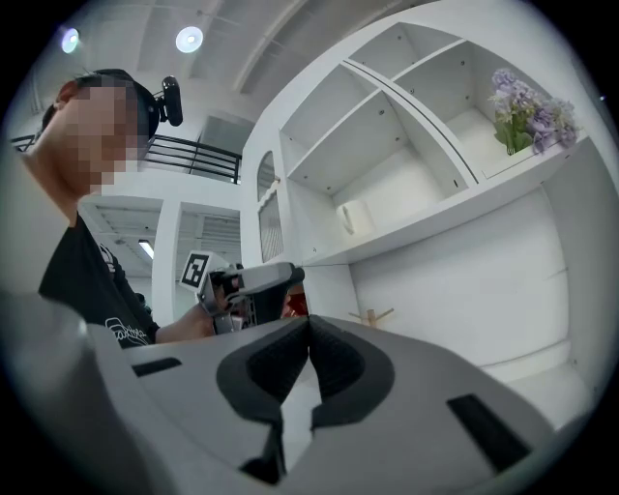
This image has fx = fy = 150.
[request] What's the distance to the point at (x=419, y=286) from the camera position, in metres? Roughly is fine.
[reply] 0.4 metres
[request] What's the distance to the point at (x=251, y=164) from the camera position, in metres? Roughly is fine.
[reply] 1.6 metres
[request] What's the distance to the point at (x=197, y=334) from the camera position, in metres? Roughly is fine.
[reply] 0.2 metres
[request] What's the distance to the point at (x=427, y=244) from the camera position, in metres? Roughly is fine.
[reply] 0.4 metres
